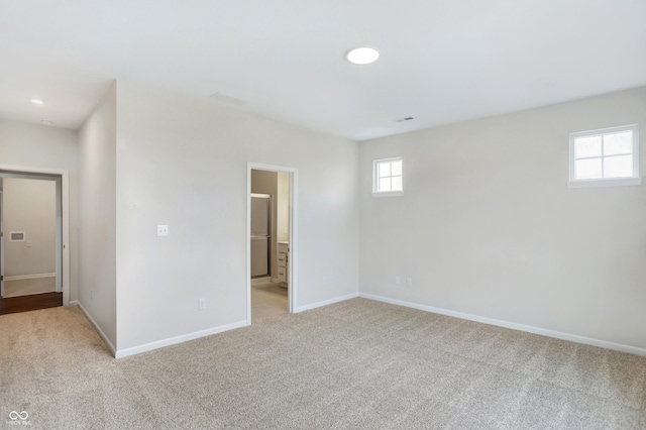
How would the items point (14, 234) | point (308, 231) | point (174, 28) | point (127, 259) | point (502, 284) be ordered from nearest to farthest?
point (174, 28), point (127, 259), point (502, 284), point (308, 231), point (14, 234)

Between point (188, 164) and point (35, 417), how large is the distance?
2.39 m

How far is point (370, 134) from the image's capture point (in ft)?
17.1

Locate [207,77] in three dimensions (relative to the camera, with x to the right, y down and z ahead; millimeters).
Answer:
(-1062, -1266, 3072)

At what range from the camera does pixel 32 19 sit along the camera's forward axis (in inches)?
86.0

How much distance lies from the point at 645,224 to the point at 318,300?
12.6ft

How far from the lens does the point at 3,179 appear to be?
6586mm

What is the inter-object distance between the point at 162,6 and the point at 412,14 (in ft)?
5.05

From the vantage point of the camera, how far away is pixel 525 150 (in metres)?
3.93

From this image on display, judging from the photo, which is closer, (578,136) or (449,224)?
(578,136)

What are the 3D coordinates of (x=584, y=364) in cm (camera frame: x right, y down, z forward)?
(238, 136, 304)

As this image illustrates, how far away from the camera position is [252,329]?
3.98m

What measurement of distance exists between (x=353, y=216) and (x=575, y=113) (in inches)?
126

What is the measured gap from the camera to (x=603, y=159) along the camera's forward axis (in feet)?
11.5

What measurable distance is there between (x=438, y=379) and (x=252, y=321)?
238 cm

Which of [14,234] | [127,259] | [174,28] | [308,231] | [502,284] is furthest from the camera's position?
[14,234]

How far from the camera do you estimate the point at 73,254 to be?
16.7ft

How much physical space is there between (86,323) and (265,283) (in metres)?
3.22

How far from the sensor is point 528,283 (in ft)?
12.9

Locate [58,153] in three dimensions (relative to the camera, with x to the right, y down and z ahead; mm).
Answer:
(-3880, -894, 4898)

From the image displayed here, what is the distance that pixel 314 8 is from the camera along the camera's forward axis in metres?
2.04

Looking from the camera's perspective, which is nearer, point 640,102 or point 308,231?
point 640,102

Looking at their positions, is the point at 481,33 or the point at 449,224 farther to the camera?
the point at 449,224
